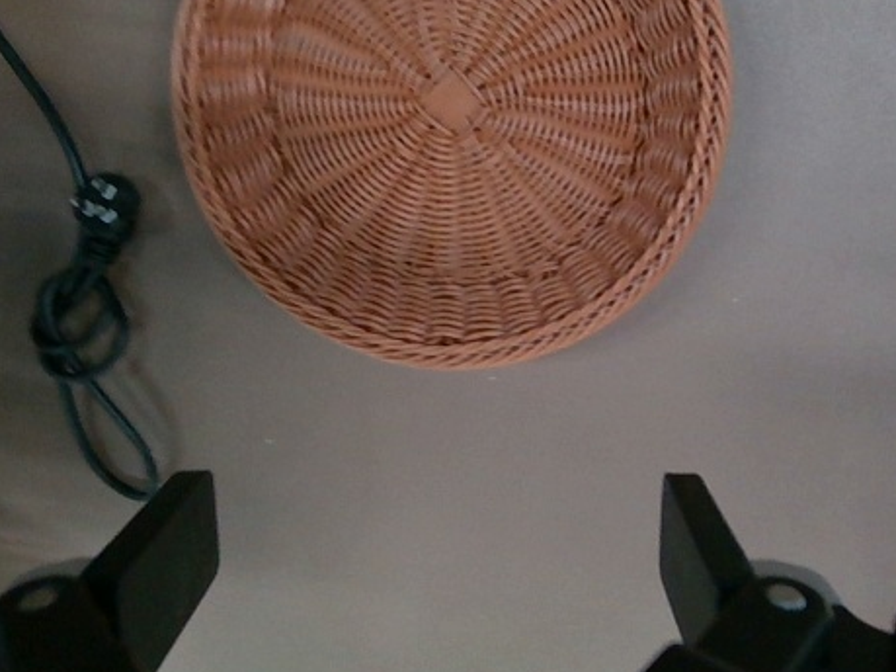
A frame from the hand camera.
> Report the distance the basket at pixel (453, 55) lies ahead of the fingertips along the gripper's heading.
291 millimeters.
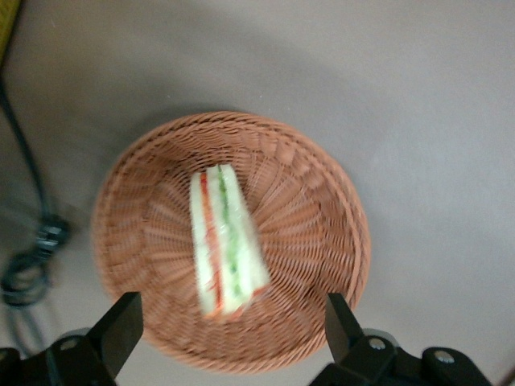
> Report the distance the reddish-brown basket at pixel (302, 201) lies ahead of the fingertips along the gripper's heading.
191 millimeters.
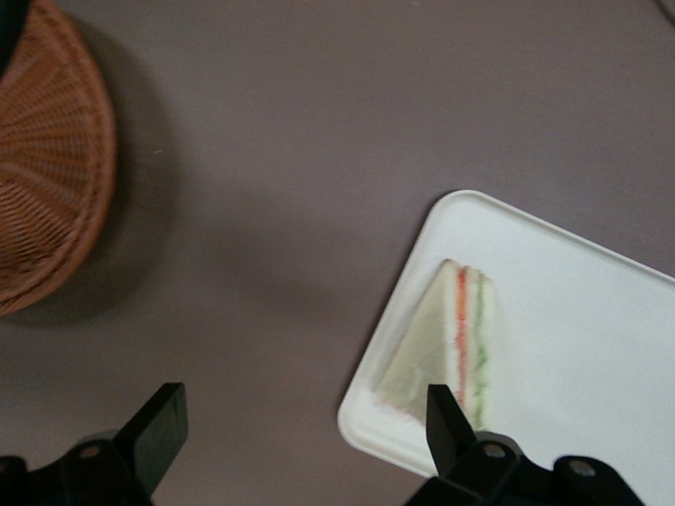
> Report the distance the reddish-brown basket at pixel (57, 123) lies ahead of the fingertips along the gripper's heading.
224 millimeters.
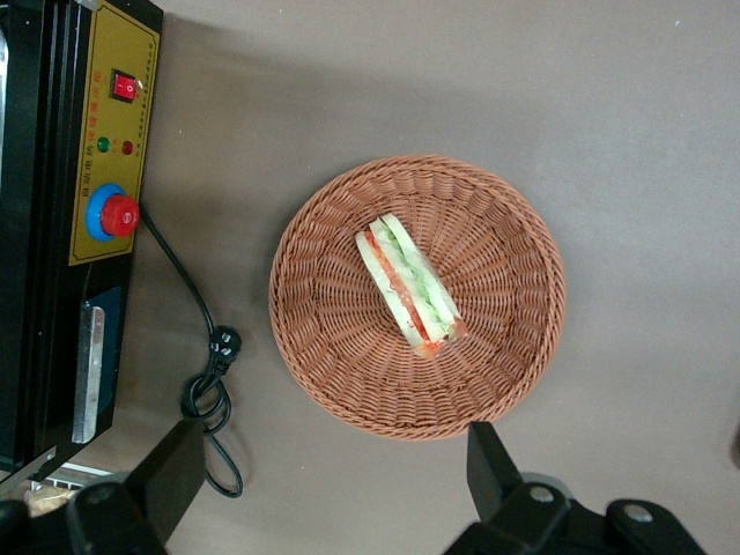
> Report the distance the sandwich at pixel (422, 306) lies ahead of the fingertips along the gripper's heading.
224 millimeters.
